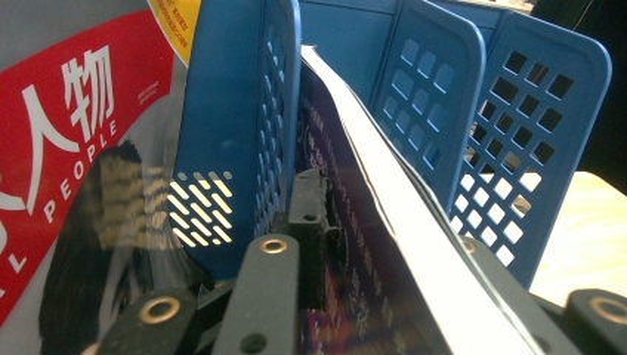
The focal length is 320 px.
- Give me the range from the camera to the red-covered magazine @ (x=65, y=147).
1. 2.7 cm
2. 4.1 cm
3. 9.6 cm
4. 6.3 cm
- 3. 9.6 cm
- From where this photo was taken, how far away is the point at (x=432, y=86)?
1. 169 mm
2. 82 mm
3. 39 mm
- 1. 169 mm
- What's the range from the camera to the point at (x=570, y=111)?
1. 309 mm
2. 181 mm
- 2. 181 mm
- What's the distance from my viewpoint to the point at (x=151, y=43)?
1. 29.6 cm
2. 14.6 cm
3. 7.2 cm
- 2. 14.6 cm
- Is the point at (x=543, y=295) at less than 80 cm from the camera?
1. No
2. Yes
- 2. Yes
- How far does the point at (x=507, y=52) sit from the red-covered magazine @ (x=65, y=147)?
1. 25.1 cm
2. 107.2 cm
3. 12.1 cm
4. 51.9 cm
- 1. 25.1 cm
